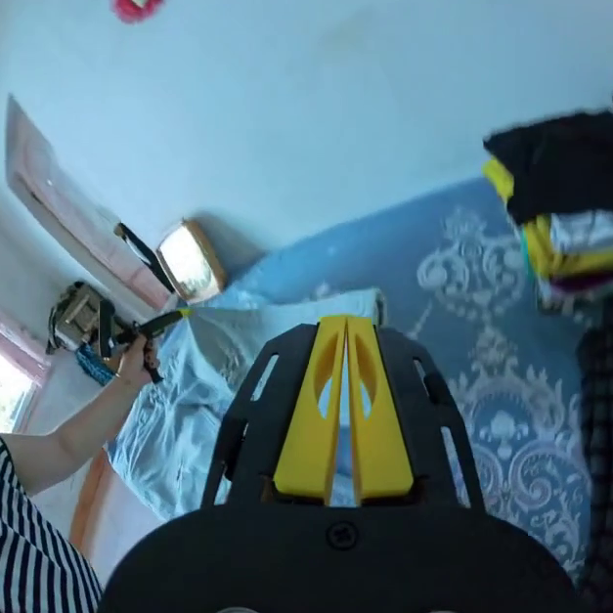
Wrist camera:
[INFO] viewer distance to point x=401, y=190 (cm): 81
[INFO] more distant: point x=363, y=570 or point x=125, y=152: point x=125, y=152
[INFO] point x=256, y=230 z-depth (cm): 116
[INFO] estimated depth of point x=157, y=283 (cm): 210
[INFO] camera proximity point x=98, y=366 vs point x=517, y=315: point x=517, y=315
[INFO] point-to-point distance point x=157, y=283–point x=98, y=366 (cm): 133
